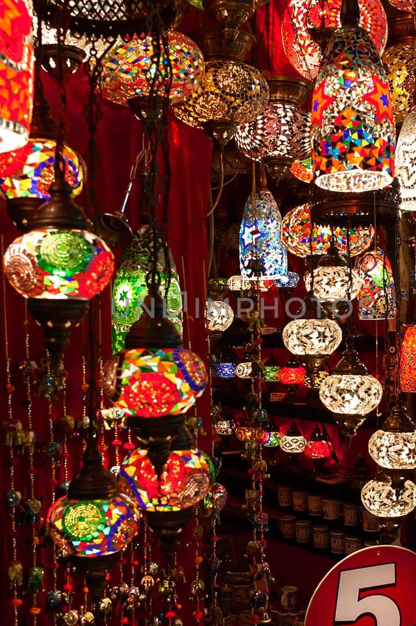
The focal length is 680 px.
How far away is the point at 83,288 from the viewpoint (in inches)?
31.9

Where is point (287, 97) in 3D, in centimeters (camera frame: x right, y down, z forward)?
(20, -53, 168)

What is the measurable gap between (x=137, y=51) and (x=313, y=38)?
1.49 feet

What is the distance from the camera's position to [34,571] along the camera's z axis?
142 centimetres

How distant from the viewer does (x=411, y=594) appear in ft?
5.65

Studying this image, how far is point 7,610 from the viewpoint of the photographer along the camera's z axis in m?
1.46

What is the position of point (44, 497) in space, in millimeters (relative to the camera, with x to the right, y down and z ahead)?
(-372, 422, 1588)

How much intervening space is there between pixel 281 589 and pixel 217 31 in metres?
3.78

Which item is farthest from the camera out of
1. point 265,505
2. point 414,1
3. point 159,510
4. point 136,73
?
point 265,505

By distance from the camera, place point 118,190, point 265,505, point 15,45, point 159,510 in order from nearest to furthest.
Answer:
1. point 15,45
2. point 159,510
3. point 118,190
4. point 265,505

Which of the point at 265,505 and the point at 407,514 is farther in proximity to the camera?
the point at 265,505

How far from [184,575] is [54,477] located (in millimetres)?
706

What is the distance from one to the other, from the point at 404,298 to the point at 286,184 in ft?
3.44

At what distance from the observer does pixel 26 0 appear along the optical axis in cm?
61

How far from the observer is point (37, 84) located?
0.94m

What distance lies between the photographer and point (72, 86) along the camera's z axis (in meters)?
1.67

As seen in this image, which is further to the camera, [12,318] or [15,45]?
[12,318]

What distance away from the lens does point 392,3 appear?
62.8 inches

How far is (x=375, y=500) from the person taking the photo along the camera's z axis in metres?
2.01

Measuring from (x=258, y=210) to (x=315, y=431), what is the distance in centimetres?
223

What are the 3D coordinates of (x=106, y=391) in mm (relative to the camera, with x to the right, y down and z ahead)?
(-124, 96, 845)

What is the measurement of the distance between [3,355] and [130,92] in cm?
63

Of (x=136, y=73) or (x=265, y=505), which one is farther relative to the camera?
(x=265, y=505)
